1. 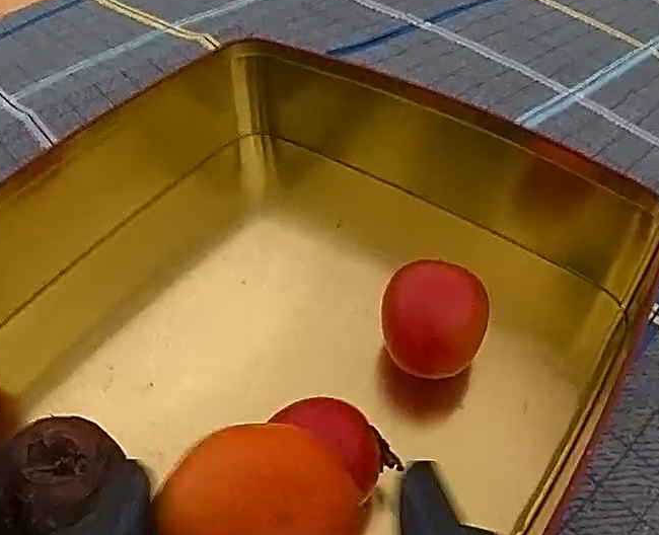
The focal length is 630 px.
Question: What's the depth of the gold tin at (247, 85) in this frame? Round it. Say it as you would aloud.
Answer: twenty-four centimetres

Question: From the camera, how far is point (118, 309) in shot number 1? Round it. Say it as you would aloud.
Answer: twenty centimetres

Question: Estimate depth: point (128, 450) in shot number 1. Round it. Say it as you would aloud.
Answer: seventeen centimetres

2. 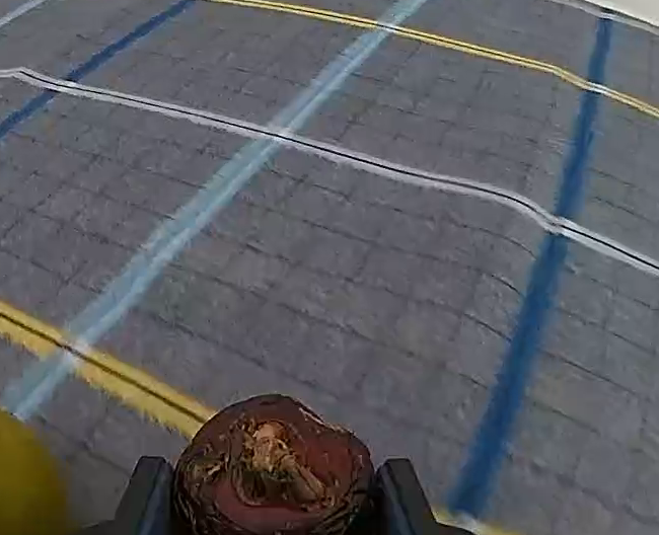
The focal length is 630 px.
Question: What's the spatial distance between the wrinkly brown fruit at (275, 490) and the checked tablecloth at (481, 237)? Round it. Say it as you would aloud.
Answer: eleven centimetres

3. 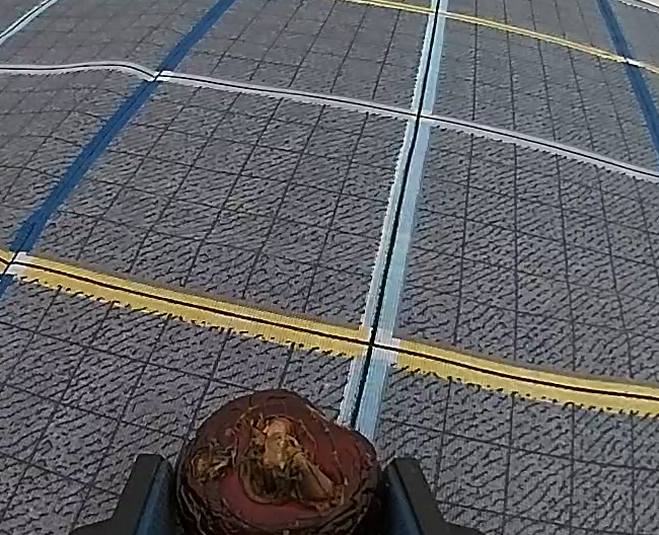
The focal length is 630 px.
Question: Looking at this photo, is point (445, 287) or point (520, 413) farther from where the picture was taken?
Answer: point (445, 287)

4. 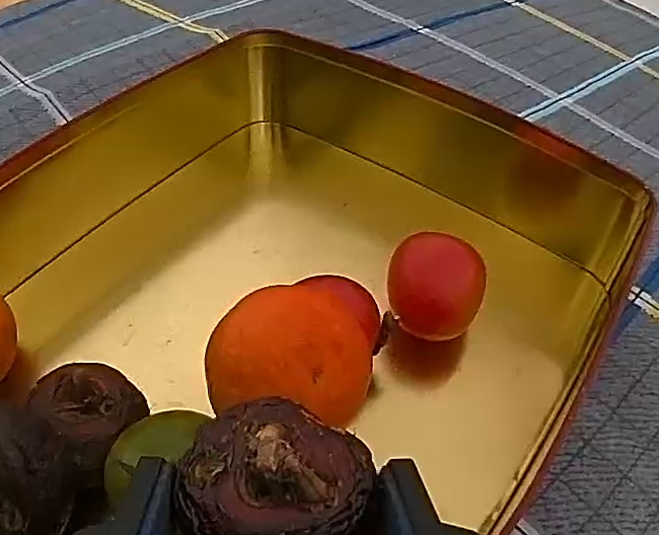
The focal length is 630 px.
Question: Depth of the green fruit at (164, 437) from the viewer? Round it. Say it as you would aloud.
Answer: fourteen centimetres

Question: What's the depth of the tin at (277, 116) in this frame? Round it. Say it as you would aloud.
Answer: twenty-seven centimetres

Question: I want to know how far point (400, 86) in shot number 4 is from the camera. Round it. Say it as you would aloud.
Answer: twenty-three centimetres

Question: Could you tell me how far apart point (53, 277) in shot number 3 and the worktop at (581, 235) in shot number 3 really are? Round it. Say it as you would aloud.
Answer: sixteen centimetres

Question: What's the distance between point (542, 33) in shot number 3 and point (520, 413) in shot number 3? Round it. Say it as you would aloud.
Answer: twenty-three centimetres

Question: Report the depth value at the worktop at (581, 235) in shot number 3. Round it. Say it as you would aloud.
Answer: nineteen centimetres

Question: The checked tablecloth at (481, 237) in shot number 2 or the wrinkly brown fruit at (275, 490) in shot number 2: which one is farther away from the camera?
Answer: the checked tablecloth

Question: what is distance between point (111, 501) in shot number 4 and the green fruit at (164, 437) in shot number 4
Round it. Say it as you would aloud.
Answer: two centimetres

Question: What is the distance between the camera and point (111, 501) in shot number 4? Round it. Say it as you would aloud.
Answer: fourteen centimetres

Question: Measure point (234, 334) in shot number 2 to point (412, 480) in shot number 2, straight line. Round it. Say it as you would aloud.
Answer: seven centimetres

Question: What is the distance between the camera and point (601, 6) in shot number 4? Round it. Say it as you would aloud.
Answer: forty-five centimetres

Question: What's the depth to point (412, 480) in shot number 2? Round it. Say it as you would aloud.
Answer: eleven centimetres

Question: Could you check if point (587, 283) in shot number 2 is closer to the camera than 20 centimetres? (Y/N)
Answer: Y

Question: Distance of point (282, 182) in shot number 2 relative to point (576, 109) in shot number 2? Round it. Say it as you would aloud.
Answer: thirteen centimetres

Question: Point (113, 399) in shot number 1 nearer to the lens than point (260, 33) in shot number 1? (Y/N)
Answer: Y

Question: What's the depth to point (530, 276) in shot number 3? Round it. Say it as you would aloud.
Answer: seventeen centimetres

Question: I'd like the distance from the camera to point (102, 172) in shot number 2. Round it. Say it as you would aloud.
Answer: twenty centimetres

